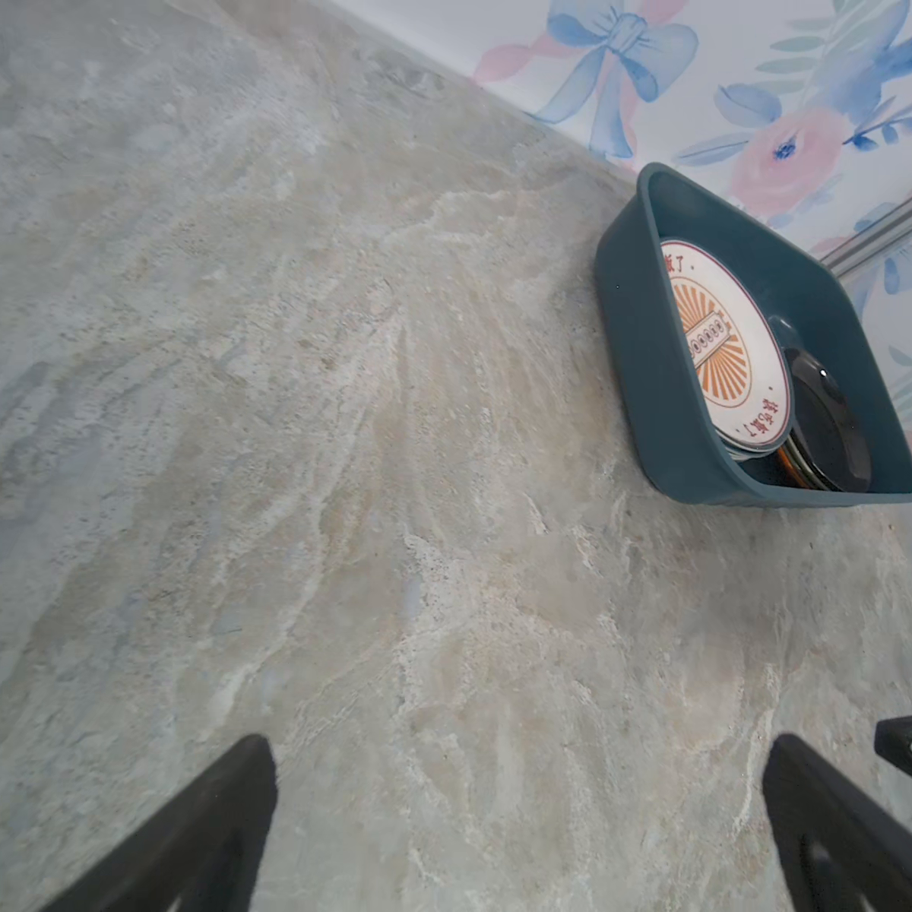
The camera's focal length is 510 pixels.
Question: From the wrist camera view, how far is the dark teal plastic bin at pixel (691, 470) from the fingertips in mm?
Answer: 259

